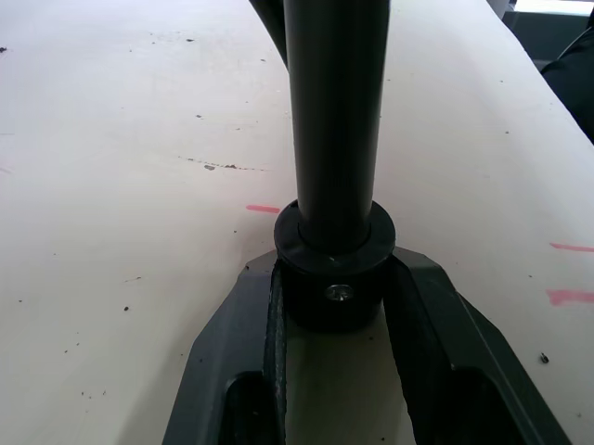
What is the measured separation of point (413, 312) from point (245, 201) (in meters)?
0.07

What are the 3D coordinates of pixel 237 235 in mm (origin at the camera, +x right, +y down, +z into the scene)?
(-19, 4, 117)

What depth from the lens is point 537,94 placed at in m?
0.19

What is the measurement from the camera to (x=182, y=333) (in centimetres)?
9.4

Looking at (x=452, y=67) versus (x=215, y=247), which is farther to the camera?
(x=452, y=67)

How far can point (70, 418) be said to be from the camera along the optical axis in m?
0.08

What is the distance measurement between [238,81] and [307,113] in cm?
13.5

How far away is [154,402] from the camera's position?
3.28 inches

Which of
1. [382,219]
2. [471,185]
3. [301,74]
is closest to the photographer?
[301,74]

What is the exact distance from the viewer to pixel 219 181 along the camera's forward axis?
5.31 inches

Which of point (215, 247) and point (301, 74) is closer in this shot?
point (301, 74)

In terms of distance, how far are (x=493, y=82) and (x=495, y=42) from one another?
0.208ft

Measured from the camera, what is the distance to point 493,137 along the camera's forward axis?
0.16 m

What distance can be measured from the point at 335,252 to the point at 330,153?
0.078 feet

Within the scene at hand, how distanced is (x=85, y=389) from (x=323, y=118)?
0.268 feet

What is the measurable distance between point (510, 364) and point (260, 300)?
0.148 ft

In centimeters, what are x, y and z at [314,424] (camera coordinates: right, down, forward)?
(0.4, 4.5, 8.1)

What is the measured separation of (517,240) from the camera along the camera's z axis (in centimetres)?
11.9

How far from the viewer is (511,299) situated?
0.339 ft

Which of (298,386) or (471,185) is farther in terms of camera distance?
(471,185)

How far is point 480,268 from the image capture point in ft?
0.36

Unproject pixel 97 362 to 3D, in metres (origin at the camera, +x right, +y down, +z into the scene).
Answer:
(-0.049, 0.034, 0.089)

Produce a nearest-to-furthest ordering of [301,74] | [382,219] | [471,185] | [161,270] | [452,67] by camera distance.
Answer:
[301,74], [382,219], [161,270], [471,185], [452,67]
